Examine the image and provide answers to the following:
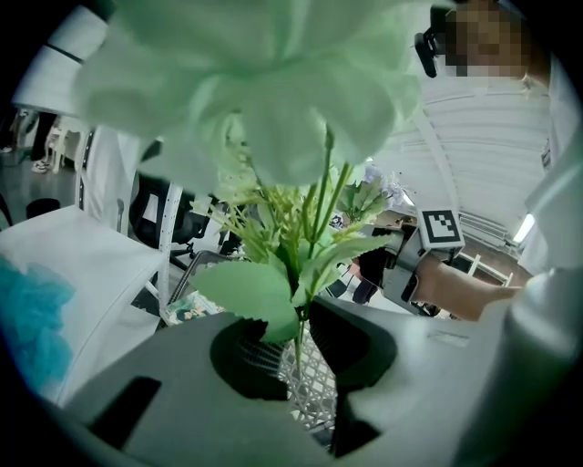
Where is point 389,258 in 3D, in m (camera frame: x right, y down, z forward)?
(0.150, 0.044, 0.198)

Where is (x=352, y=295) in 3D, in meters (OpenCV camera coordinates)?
(1.031, 1.181, 2.295)

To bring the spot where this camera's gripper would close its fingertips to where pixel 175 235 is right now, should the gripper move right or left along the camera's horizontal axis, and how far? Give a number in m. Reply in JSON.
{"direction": "left", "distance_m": 0.750}

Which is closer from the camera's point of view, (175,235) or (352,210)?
(352,210)

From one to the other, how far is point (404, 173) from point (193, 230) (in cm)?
417.3

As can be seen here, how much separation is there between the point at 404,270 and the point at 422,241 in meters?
0.048

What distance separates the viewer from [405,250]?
0.161 meters

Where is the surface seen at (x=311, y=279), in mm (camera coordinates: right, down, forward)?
(10, 32, 90)

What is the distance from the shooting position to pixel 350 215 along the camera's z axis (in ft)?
0.898

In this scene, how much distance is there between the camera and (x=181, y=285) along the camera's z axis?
0.296m

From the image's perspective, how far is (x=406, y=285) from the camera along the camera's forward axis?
6.28 inches

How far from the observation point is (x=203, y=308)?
267 mm

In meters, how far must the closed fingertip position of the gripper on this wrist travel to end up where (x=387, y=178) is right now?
0.260

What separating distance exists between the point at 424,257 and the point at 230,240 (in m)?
1.177

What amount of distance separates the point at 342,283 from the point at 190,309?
130.5cm

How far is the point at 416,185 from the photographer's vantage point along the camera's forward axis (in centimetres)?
285.9

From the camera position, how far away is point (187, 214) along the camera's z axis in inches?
28.32

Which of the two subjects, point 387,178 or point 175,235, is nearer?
point 387,178

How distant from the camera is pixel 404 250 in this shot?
0.531ft

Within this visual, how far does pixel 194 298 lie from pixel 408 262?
1.446 ft

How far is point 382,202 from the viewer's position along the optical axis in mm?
256

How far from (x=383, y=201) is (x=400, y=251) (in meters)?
0.123

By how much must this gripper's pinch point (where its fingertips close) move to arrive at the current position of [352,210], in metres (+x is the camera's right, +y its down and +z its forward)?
(0.105, -0.097, 0.159)
